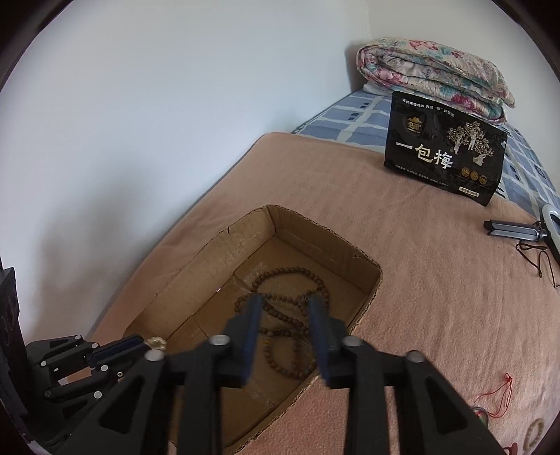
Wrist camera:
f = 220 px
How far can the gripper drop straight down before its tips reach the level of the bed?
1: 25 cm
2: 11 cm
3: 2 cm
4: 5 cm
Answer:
2: 11 cm
